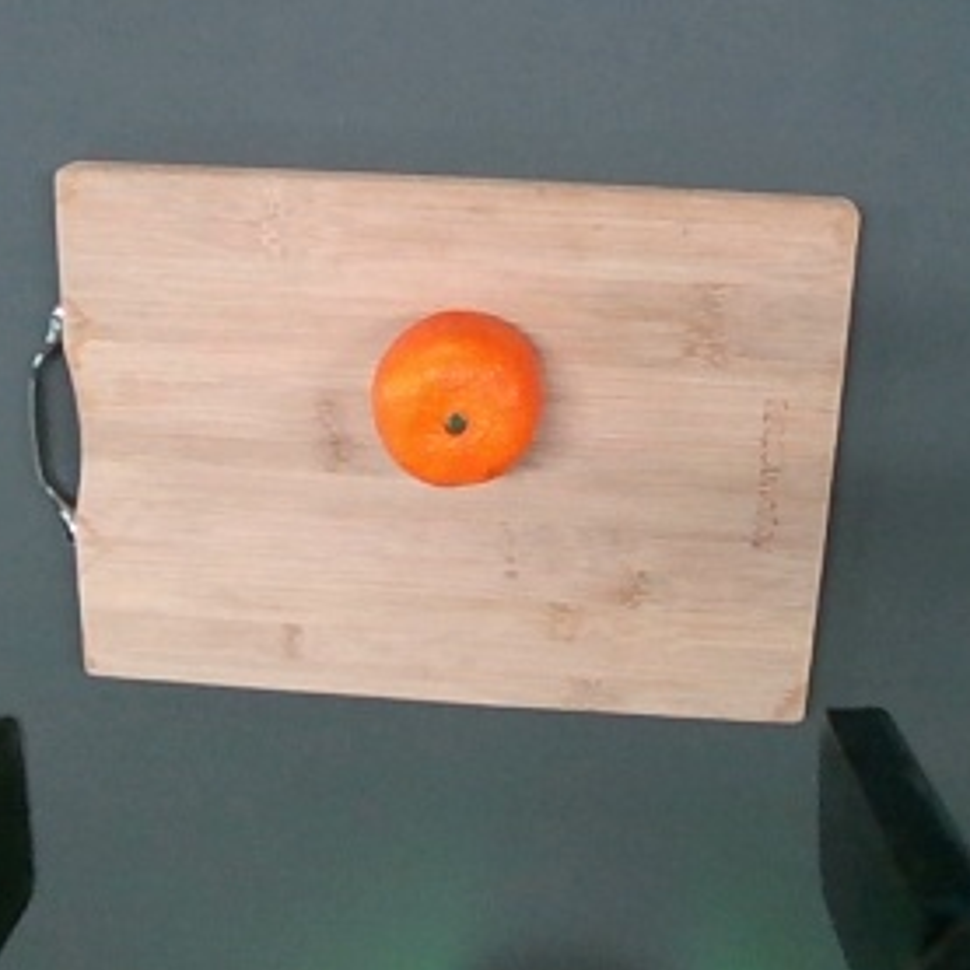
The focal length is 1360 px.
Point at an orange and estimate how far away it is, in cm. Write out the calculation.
Position in the image: (460, 376)
Endpoints: (456, 313), (456, 485)
Apparent size = 485 - 313 = 172 px
Actual size ~ 6.8 cm
Distance from the camera = focal length * actual size / apparent size = 1360 * 6.8 / 172 = 53.8 cm
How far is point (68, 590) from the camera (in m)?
0.625
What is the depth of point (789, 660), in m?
0.604
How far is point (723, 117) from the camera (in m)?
0.551
